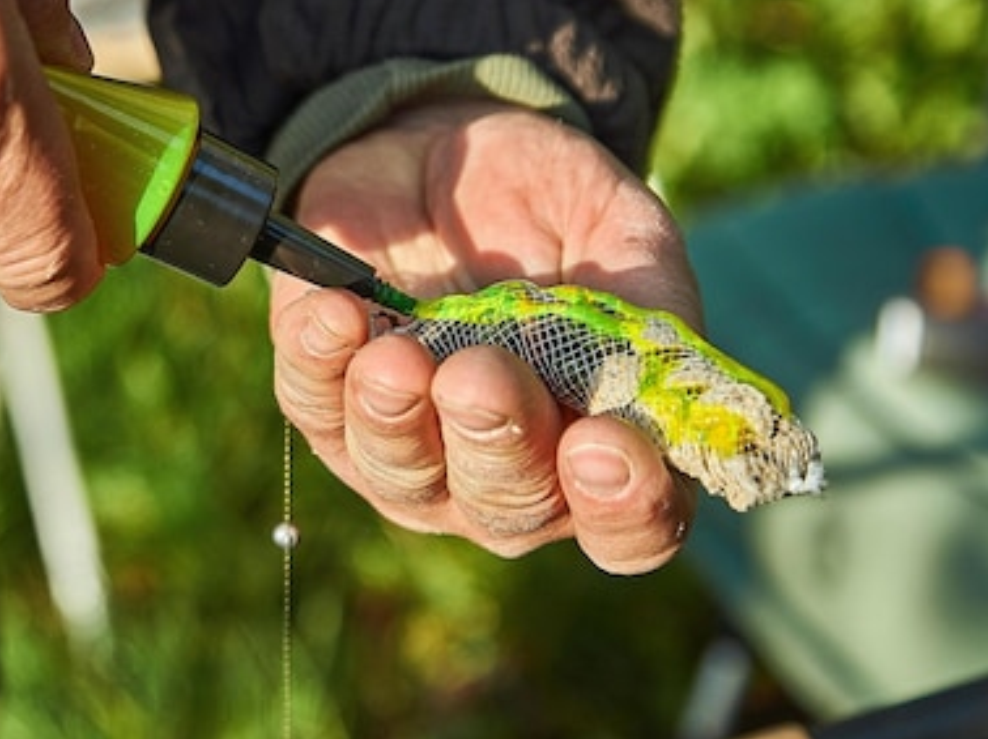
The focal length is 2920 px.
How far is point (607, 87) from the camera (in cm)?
74.0
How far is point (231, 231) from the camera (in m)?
0.64
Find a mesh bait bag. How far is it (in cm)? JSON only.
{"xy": [641, 379], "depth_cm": 62.9}
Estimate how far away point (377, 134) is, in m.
0.74
